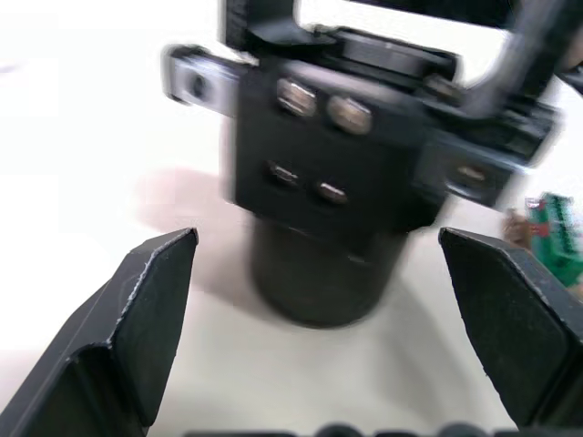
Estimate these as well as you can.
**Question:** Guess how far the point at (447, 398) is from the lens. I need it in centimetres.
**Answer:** about 9.1cm

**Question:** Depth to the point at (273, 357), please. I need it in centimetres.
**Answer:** about 9.7cm

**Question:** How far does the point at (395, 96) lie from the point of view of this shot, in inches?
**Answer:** about 2.4in

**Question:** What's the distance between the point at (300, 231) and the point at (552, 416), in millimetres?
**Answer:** about 57mm

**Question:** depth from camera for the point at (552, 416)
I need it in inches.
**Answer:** about 2.4in

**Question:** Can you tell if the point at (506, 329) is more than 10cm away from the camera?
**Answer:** no

